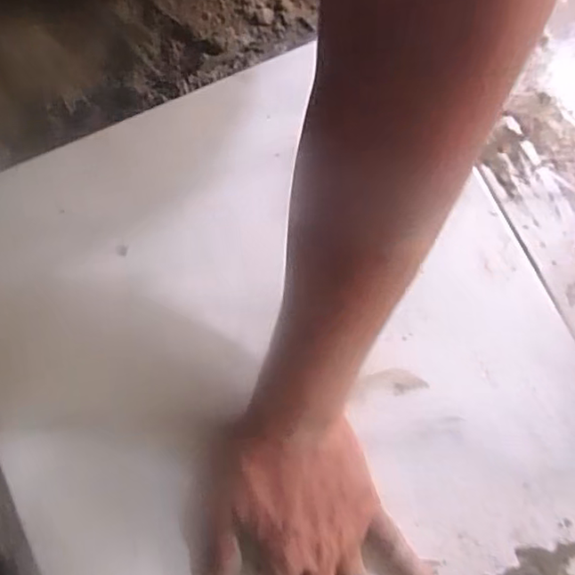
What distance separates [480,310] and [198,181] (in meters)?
0.222

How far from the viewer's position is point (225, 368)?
38.7 centimetres

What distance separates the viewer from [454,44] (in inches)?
8.32

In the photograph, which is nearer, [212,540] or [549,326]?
[212,540]

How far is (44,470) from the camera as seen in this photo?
1.186 feet

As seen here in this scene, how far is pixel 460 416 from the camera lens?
417 millimetres

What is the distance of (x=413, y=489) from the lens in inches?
15.77

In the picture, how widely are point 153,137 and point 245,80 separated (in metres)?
0.083

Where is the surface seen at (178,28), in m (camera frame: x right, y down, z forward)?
(-0.098, -0.230, 0.492)

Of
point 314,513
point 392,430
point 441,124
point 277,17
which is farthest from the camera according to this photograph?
point 277,17

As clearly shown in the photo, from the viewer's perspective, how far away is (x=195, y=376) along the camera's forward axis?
0.384 m

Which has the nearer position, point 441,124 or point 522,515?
point 441,124

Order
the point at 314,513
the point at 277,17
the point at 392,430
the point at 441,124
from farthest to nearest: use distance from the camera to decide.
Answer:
the point at 277,17
the point at 392,430
the point at 314,513
the point at 441,124

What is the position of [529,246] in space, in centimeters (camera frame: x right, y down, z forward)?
(17.0, -3.1, 45.0)

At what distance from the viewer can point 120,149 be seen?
412mm

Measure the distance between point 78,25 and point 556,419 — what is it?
486 millimetres

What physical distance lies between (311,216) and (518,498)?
0.857 feet

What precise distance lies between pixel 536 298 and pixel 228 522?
0.265m

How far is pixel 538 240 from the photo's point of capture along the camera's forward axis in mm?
450

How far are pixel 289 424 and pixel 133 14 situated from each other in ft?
1.257

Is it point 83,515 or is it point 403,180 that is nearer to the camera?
point 403,180

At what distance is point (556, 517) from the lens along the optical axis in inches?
16.35

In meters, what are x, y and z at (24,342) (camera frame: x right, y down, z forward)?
(-0.184, 0.038, 0.374)
